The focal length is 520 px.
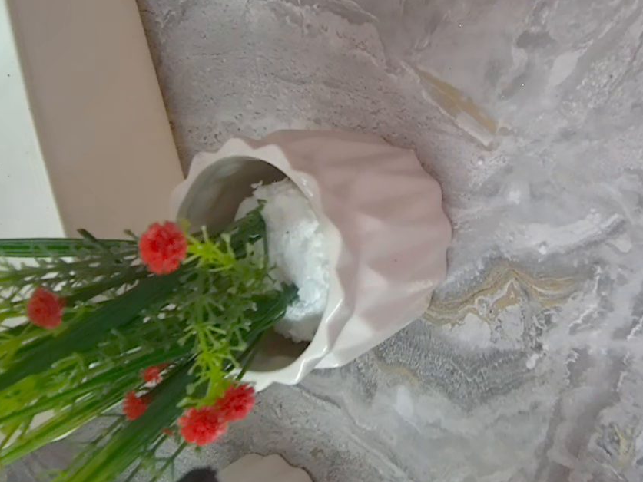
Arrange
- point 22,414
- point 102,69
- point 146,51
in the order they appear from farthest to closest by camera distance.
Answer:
1. point 146,51
2. point 102,69
3. point 22,414

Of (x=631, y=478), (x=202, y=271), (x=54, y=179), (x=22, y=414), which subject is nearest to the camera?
(x=22, y=414)

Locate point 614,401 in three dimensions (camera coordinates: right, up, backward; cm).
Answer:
(12.2, -6.4, -19.8)

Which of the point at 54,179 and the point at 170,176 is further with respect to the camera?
the point at 170,176

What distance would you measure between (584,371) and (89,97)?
0.264 meters

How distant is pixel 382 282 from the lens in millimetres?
192

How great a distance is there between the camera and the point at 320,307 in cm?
20.4

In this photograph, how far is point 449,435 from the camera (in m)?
0.250

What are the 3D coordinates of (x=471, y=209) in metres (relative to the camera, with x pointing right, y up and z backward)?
(0.069, 0.013, -0.227)

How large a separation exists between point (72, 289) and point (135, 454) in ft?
0.158

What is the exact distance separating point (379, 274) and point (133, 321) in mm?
76

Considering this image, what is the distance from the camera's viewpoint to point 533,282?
21.2cm

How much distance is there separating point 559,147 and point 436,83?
6.4 centimetres

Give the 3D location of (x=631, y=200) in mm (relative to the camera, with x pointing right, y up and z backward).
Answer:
(122, 14, -182)

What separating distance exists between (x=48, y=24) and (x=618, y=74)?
0.853 feet

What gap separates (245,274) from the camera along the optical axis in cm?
16.6

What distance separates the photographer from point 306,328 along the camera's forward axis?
21.2 cm

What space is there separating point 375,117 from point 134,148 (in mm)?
130

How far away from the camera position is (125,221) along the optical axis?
0.290 metres

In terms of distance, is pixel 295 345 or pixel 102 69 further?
pixel 102 69

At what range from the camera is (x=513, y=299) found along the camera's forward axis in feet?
0.720

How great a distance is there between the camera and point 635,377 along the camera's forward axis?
0.626 ft

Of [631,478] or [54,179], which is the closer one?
[631,478]
